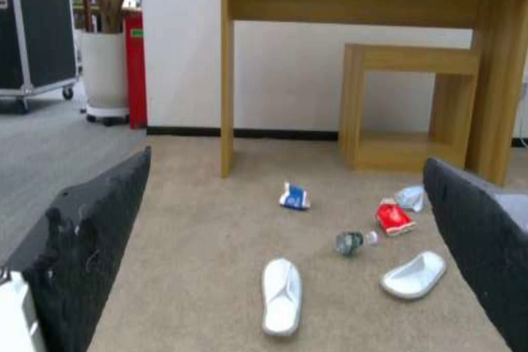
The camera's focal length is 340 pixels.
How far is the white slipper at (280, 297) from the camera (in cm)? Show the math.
Actual size ≈ 9.7 cm
Endpoints: (264, 297), (301, 297)
Apparent size = 301 - 264 = 37 px
Depth = focal length × actual size / apparent size = 340 × 9.7 / 37 = 89.1 cm
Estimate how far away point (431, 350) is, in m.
0.765
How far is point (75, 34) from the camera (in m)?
3.069
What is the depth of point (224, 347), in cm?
75.9
